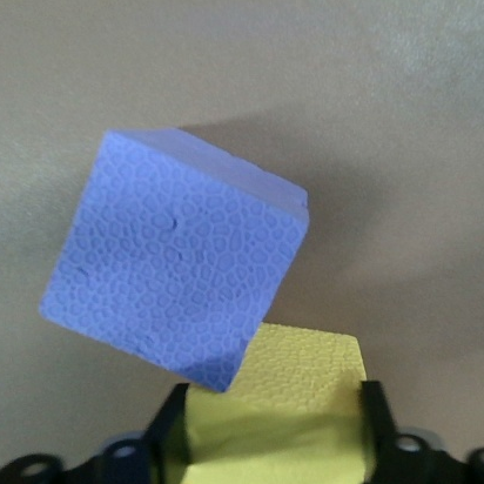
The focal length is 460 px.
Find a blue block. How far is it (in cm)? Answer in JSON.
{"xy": [186, 235], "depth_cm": 12.4}
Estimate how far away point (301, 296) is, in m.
0.19
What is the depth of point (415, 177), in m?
0.18
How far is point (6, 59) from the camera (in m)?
0.17
